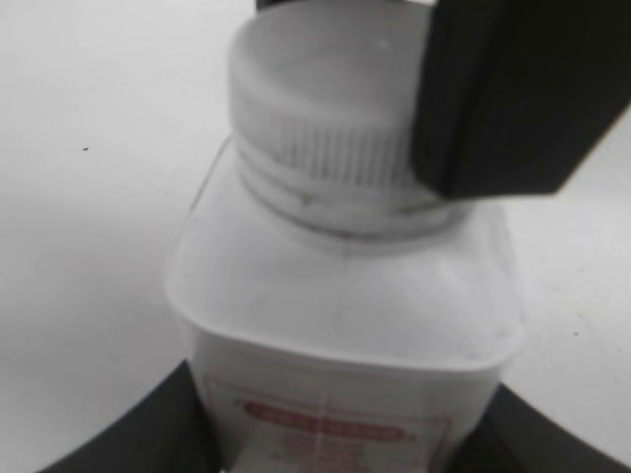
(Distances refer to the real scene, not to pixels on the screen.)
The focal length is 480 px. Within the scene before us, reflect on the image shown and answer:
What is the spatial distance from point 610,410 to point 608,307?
4.3 cm

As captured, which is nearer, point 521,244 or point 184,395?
point 184,395

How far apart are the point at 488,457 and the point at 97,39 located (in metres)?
0.26

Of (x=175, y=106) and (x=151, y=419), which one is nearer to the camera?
(x=151, y=419)

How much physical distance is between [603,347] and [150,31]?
261mm

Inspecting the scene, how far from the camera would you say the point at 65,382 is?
0.474 ft

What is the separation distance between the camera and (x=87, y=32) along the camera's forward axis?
0.841 feet

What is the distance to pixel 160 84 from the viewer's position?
0.24m

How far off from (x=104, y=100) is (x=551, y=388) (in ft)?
0.71

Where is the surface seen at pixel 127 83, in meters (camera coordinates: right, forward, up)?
(-0.092, 0.235, 0.068)

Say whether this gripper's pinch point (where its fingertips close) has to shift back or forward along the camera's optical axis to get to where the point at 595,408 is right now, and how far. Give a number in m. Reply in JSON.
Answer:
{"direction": "forward", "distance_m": 0.039}

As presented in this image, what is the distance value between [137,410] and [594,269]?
18.3cm

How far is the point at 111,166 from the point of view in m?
0.20

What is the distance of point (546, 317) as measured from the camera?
17.9cm

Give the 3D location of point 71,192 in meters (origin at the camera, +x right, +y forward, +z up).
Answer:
(-0.096, 0.190, 0.012)

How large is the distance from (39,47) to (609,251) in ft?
0.92

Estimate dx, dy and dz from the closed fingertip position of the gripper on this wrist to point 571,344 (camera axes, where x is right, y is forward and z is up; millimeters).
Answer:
(87, 53, -11)

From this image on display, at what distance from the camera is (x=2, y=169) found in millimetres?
192

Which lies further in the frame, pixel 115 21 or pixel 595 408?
pixel 115 21

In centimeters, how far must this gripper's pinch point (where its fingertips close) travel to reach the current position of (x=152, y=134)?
14.2

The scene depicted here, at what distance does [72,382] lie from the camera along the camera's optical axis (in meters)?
0.14

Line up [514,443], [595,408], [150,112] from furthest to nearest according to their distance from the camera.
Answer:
[150,112], [595,408], [514,443]

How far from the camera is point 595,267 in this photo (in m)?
0.20

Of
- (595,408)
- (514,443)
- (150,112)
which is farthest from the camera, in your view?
(150,112)

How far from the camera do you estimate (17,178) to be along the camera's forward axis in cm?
19.0

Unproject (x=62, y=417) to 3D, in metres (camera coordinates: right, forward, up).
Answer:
(-0.072, 0.138, -0.055)

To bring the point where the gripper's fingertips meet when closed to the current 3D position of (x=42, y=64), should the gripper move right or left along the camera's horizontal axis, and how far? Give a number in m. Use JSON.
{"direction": "left", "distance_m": 0.134}
